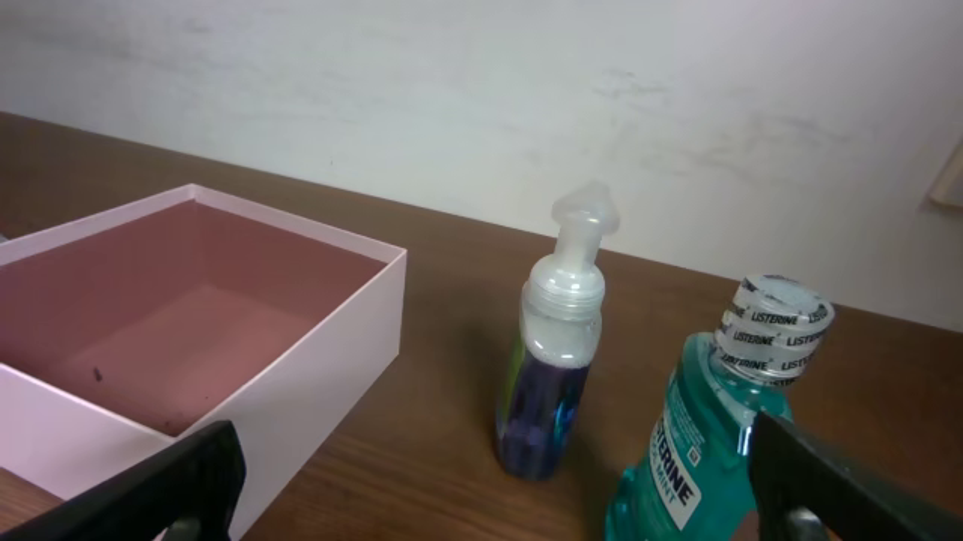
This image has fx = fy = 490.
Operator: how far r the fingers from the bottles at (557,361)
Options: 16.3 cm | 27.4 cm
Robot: 16.3 cm
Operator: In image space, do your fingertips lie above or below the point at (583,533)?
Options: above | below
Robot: above
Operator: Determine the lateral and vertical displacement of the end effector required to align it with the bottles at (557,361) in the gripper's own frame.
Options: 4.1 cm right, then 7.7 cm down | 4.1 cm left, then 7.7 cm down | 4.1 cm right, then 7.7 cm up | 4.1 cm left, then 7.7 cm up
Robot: 4.1 cm right, then 7.7 cm down
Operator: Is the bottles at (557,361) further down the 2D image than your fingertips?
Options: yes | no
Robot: no
